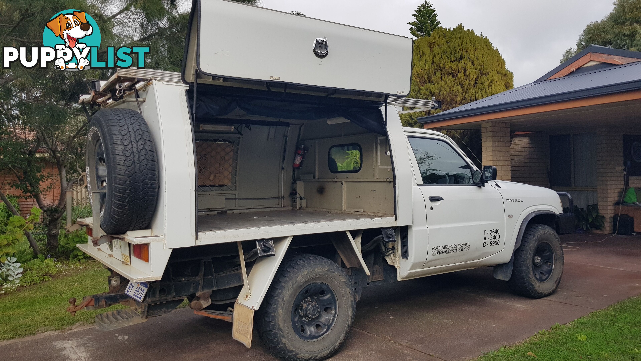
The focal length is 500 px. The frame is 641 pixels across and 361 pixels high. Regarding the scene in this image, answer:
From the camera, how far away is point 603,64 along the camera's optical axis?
444 inches

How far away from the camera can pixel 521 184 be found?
20.9 feet

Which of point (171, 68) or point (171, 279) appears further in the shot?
point (171, 68)

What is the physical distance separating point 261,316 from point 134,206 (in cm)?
139

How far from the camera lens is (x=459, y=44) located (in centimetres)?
1428

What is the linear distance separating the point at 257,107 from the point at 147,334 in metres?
2.62

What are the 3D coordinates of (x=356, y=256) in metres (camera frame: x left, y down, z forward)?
(-0.34, 0.72, 4.75)

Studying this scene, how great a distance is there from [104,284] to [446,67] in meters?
10.7

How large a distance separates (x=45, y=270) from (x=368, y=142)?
17.9 ft

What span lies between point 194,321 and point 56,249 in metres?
4.40

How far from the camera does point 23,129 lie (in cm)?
804

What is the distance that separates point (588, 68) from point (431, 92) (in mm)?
3914

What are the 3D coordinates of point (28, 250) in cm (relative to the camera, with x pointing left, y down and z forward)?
(503, 121, 864)

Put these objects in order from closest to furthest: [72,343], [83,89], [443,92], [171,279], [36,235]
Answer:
[171,279]
[72,343]
[83,89]
[36,235]
[443,92]

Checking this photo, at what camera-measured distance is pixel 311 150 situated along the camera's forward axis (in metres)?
6.63

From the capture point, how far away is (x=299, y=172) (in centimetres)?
677

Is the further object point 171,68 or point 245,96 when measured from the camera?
point 171,68

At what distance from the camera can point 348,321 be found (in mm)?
4477

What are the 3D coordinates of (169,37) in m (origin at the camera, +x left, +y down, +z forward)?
(2.30, -2.18, 7.68)

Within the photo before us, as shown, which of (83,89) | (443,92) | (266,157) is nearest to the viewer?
(266,157)

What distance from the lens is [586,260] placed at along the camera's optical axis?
853 cm

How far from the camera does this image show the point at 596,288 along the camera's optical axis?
659cm

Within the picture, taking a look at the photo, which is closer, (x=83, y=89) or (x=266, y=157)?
(x=266, y=157)
